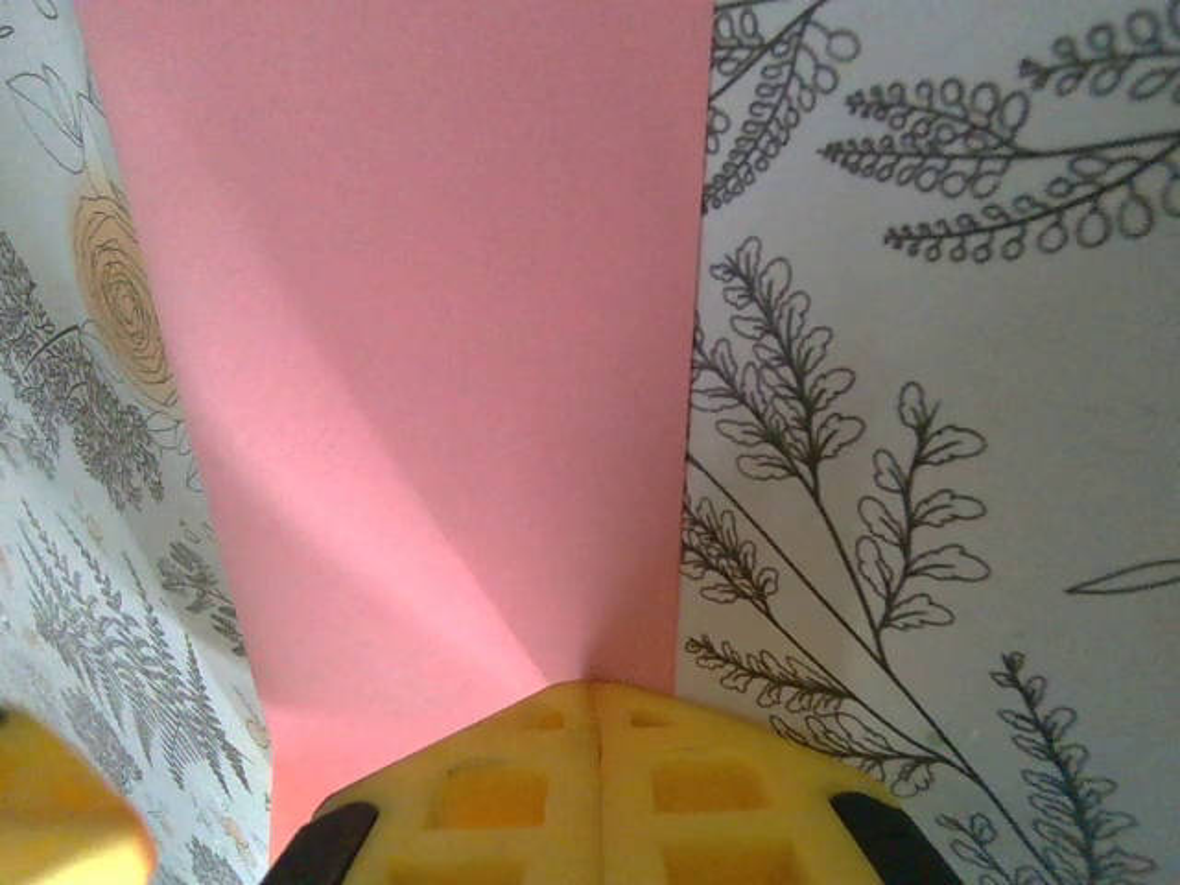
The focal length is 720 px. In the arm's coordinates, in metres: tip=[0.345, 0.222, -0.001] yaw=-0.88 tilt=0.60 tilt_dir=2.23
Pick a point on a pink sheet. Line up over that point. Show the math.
Pink sheet: at (419, 216)
Going straight down, the gripper lands at: (604, 716)
Offset right in the picture ≈ -0.022 m
Offset up in the picture ≈ 0.061 m
Picture right, in the arm's axes = (cos(yaw), sin(yaw)) = (cos(-0.88), sin(-0.88)) = (0.637, -0.771)
Picture up, in the arm's axes = (-sin(yaw), cos(yaw)) = (0.771, 0.637)
Move = offset right × picture right + offset up × picture up = -0.022 × (0.637, -0.771) + 0.061 × (0.771, 0.637) = (0.033, 0.056) m
Target = tip + move = (0.345, 0.222) + (0.033, 0.056) = (0.378, 0.278) m
Length of the move = √(0.033² + 0.056²) = 0.065 m
Lined up to begin with (within 0.02 m)? 0.065 ≥ 0.02, so no
